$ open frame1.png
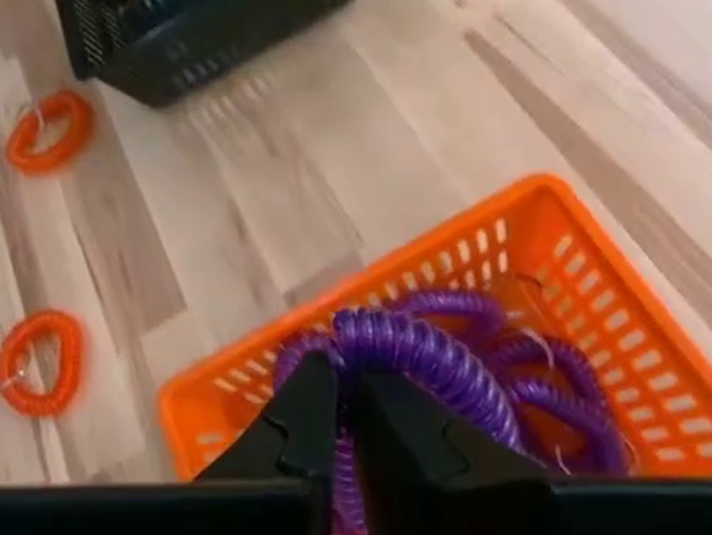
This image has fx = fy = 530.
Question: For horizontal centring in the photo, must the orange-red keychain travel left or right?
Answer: Right.

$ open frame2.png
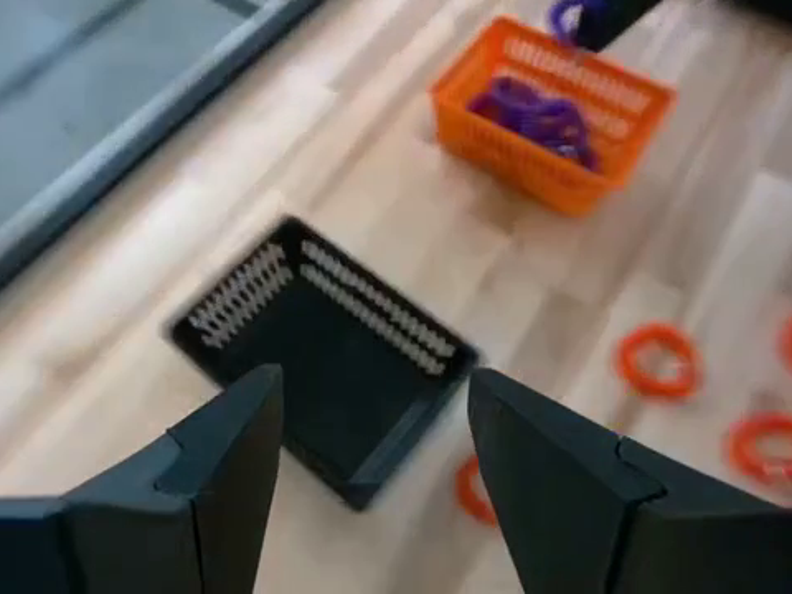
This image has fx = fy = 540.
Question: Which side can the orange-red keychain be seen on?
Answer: Right.

